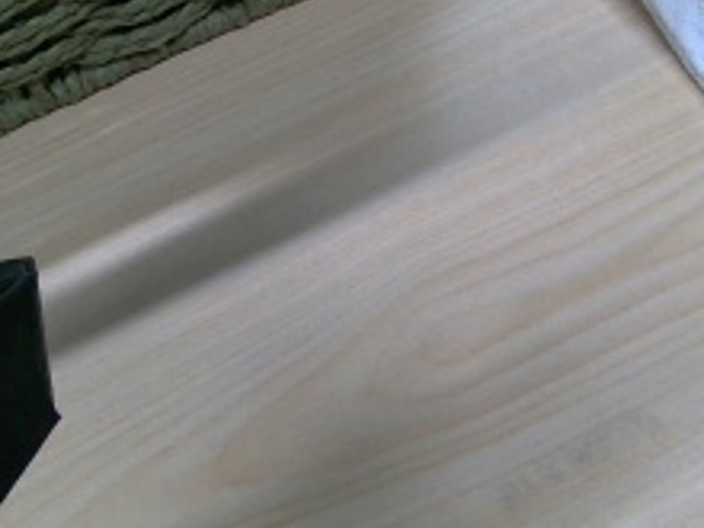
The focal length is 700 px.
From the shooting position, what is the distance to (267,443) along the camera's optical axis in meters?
0.148

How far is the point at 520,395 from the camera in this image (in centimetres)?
15.1

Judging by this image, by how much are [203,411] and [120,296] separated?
0.033 meters

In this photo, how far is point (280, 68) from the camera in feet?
0.571

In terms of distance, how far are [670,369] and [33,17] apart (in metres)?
0.155

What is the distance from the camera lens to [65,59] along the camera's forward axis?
0.156 m

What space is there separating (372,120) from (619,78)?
0.202 feet

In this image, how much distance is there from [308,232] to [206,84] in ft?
0.152

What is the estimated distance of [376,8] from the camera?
0.587ft

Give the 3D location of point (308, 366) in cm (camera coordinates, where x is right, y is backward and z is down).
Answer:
(-1.0, -15.3, 2.3)

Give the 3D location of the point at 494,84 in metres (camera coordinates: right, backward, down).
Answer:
(0.035, -0.173, -0.044)

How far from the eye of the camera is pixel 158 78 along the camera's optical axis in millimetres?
173

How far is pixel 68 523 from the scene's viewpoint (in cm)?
14.3

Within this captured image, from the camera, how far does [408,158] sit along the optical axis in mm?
167

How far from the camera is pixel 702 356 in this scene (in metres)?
0.154

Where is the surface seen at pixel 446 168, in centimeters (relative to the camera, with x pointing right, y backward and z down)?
(2.2, -16.7, -2.3)

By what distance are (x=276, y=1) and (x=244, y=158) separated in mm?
41
